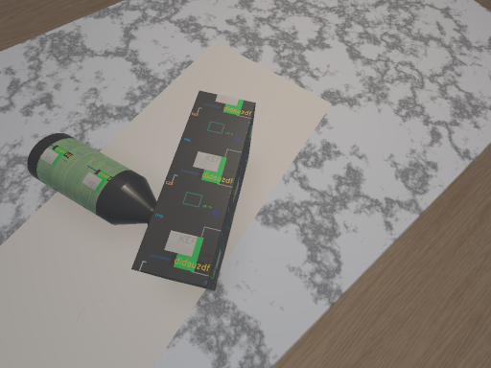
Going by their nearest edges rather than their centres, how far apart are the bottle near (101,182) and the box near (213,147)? 1 centimeter
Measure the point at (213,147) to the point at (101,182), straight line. 14 centimeters
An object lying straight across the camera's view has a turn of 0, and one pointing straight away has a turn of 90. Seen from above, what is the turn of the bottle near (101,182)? 29 degrees
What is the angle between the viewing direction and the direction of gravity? 23 degrees
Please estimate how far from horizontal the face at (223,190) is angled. 0 degrees
